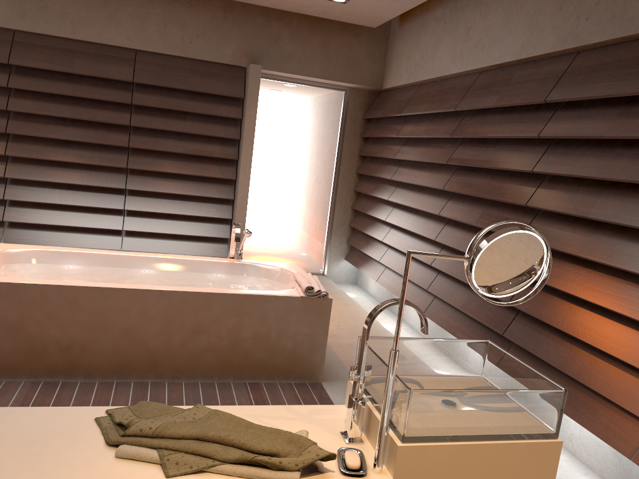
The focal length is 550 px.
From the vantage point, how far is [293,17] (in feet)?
17.0

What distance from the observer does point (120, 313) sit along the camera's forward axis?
2.82 m

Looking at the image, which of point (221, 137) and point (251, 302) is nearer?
point (251, 302)

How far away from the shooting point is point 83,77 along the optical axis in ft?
15.8

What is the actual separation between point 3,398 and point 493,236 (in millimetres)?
2411

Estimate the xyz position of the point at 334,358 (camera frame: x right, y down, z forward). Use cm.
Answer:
(9, 77, 358)

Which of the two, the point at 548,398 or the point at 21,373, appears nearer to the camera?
the point at 548,398

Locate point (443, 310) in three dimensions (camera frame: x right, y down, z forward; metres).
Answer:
(0.89, 0.51, 3.96)

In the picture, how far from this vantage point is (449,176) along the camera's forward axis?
403 cm

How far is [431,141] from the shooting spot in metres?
4.43

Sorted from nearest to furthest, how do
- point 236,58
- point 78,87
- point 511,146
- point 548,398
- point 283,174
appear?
1. point 548,398
2. point 511,146
3. point 78,87
4. point 236,58
5. point 283,174

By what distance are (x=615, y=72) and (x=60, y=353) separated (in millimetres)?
3024

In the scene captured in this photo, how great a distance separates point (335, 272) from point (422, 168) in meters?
1.90

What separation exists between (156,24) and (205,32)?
424mm

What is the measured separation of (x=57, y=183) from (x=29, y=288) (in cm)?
254

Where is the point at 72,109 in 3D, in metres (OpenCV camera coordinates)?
(-2.15, -1.13, 4.80)

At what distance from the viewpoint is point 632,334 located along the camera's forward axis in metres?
2.39

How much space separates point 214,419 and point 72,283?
69.1 inches

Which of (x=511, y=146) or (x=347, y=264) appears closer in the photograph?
(x=511, y=146)

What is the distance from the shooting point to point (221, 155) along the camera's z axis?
5162mm

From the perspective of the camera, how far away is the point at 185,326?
9.56 feet

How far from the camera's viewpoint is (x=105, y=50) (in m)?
4.87

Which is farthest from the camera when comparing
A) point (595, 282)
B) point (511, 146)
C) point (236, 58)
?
point (236, 58)
